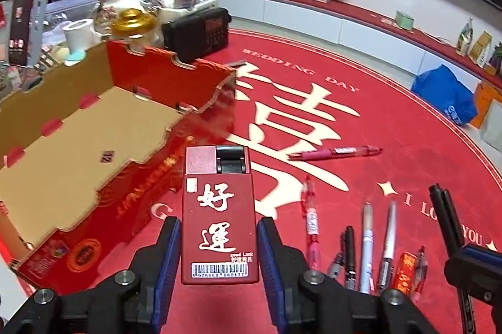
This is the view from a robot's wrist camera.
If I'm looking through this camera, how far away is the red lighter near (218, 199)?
12.5 cm from the camera.
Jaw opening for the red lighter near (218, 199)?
Close to 3.2 cm.
